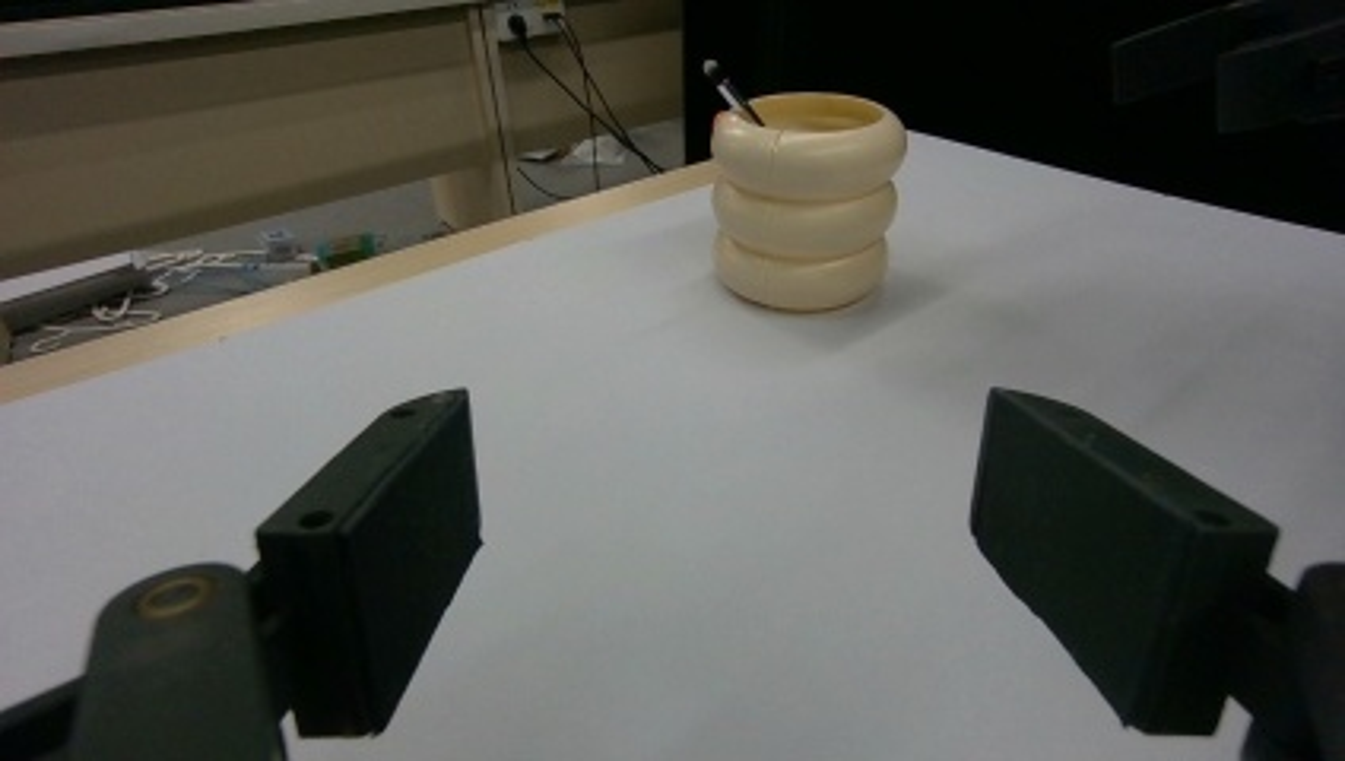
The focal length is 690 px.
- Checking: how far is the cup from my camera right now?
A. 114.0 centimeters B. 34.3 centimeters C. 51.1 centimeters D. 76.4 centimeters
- B. 34.3 centimeters
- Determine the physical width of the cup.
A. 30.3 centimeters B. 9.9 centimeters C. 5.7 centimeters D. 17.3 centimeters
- B. 9.9 centimeters
